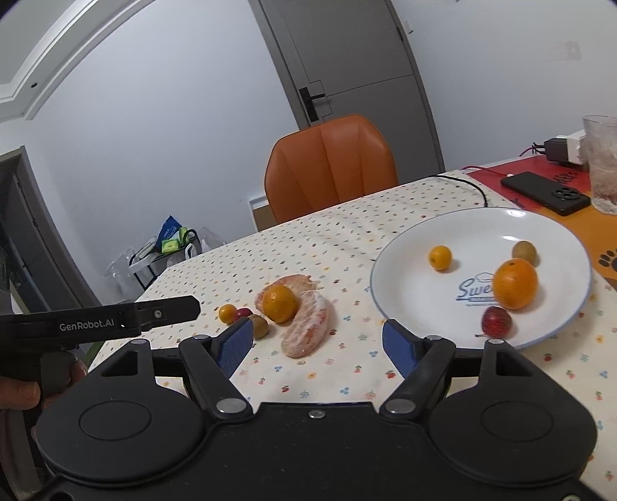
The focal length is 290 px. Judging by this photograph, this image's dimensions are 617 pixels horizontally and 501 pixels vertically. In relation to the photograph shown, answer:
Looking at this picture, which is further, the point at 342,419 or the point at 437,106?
the point at 437,106

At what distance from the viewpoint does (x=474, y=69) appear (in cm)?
91.3

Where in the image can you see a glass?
(601, 169)

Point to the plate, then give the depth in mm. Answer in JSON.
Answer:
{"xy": [405, 246], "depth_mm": 293}

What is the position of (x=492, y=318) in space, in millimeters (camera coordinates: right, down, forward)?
(125, 45, 175)

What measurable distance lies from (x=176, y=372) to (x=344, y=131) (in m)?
1.015

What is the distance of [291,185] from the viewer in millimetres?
1024

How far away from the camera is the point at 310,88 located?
161.0 cm

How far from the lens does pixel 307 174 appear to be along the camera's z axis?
1.030m

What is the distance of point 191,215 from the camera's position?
78.92 inches

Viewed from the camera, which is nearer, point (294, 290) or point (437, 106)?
point (294, 290)

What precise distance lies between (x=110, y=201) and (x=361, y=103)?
2092mm

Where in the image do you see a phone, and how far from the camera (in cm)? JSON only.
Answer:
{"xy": [545, 192], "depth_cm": 31.9}

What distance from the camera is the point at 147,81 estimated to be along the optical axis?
1.523 meters

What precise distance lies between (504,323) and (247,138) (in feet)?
6.214

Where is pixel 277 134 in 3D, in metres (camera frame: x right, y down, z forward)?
(-0.259, -0.787, 1.764)

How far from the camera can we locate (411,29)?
127.2cm

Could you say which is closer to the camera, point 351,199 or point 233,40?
point 351,199

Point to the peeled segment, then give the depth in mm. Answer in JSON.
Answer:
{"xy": [306, 329], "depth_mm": 254}

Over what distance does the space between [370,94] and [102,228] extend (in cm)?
242.0

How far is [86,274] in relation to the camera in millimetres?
2241
